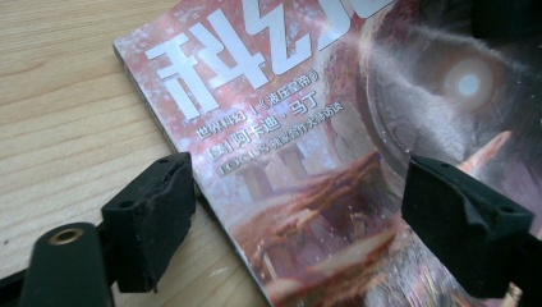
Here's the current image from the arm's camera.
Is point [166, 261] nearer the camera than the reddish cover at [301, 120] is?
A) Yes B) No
A)
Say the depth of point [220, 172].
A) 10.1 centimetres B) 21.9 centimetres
A)
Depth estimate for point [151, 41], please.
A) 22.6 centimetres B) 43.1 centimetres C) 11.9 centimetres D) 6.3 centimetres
C)
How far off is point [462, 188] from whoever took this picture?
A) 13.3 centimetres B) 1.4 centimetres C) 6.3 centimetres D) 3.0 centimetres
C)
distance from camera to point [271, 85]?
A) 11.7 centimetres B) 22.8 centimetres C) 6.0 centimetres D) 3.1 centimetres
A)
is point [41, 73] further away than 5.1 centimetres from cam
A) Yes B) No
A)
